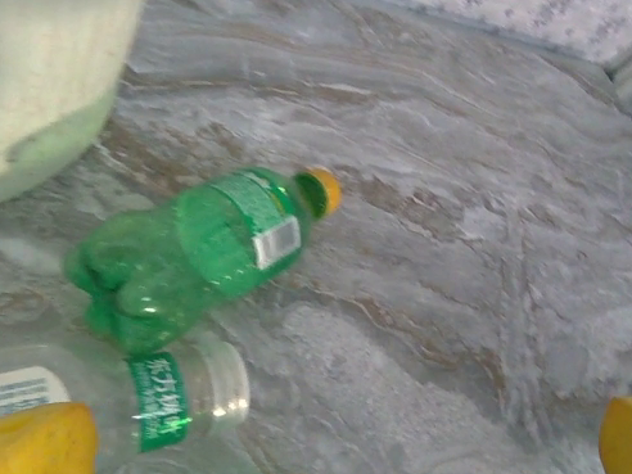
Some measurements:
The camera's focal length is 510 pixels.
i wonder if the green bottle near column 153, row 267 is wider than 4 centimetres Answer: yep
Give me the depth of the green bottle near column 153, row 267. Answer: about 21.0 centimetres
